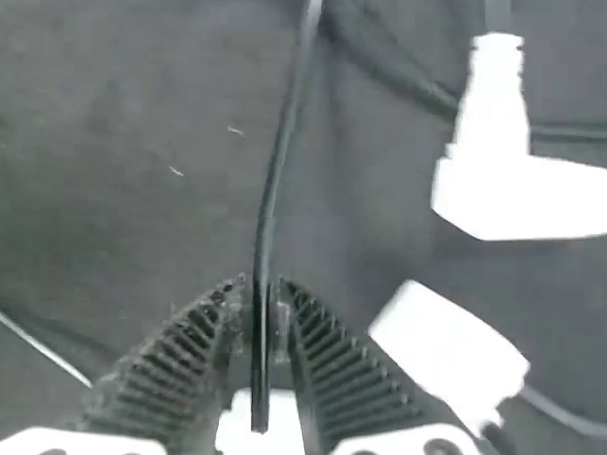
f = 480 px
camera range to the spot at column 338, row 186	171 mm
viewer distance to the spot at column 475, row 334	182 mm
the spot at column 479, row 344 / the spot at column 545, row 102 distance	88 mm
the spot at column 479, row 344 camera range	181 mm
camera-to-spot at column 127, row 108 distance	158 mm
measured distance the spot at column 281, row 371 to the spot at column 475, row 334	74 mm
the spot at column 338, row 186 → the spot at column 127, row 108 length	76 mm
the spot at column 545, row 102 observed depth	166 mm
